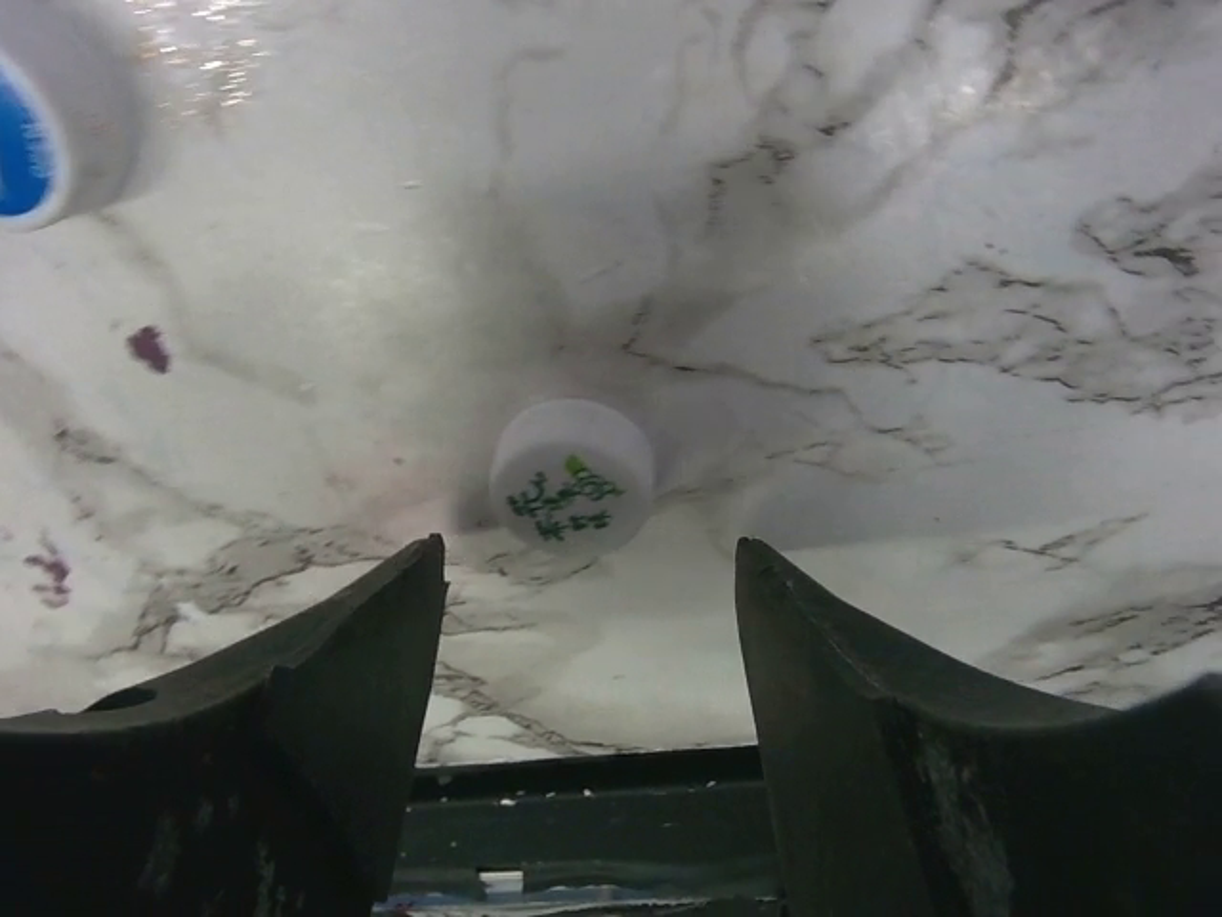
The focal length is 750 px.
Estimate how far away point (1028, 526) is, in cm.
14.6
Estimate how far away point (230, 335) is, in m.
0.135
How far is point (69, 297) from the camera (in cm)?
13.3
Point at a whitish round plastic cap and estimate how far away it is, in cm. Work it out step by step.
Pixel: (569, 488)
Edges: (491, 477), (653, 477)
Apparent span = 653 − 491 = 162 px
Actual span ≈ 2.9 cm
Distance from the camera = focal length × actual span ÷ apparent span = 750 × 2.9 ÷ 162 = 13.4 cm
